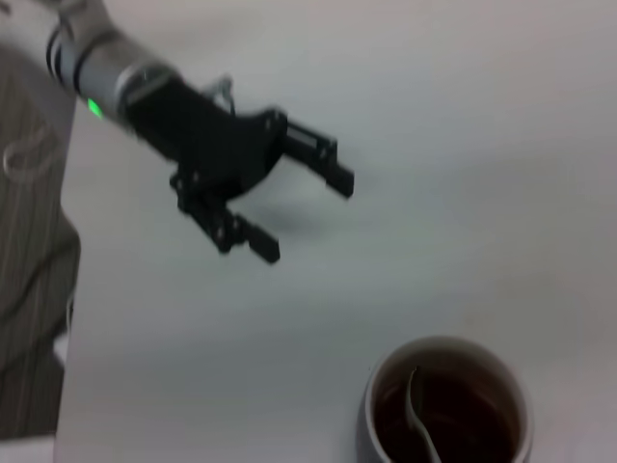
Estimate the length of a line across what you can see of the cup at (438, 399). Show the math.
True span ≈ 8.0 cm
Edges: (362, 399), (528, 399)
Span in pixels = 528 - 362 = 166 px
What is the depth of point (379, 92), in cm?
53.5
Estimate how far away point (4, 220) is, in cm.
142.8
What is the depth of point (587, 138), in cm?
48.0
